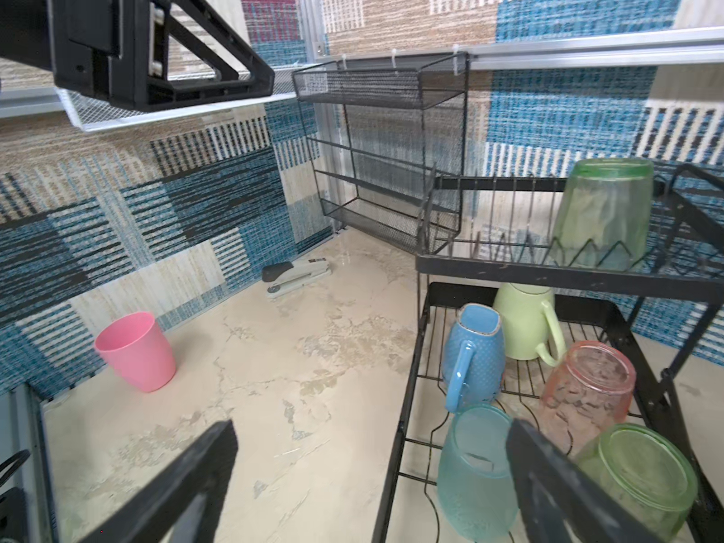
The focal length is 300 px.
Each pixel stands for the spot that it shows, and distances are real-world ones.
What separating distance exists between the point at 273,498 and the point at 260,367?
0.658 feet

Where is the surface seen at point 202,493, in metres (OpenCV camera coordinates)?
(-0.042, 0.055, 0.083)

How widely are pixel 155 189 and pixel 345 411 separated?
527mm

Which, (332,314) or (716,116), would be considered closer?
(716,116)

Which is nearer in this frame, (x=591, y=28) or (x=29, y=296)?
(x=591, y=28)

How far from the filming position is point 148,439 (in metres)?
0.446

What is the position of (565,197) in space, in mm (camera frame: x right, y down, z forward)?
(212, -72, 311)

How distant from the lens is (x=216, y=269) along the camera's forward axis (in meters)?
0.736

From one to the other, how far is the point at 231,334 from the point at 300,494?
12.61 inches

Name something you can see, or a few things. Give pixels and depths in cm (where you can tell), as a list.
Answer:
- dotted light blue mug [475, 357]: 36.6 cm
- translucent teal tumbler [473, 473]: 24.7 cm
- translucent pink tumbler [589, 391]: 31.5 cm
- black wire dish rack [599, 282]
- opaque pink cup [135, 350]: 46.1 cm
- translucent green tumbler [640, 473]: 24.8 cm

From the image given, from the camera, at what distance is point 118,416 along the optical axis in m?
0.483

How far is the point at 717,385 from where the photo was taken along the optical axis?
409 mm

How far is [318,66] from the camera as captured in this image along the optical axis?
62.8 cm

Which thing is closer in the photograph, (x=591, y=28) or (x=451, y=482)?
(x=451, y=482)

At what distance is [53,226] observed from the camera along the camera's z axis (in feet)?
1.700

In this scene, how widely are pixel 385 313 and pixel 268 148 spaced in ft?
1.508

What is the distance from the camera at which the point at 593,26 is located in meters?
0.393

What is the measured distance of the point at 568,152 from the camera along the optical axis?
0.481 metres
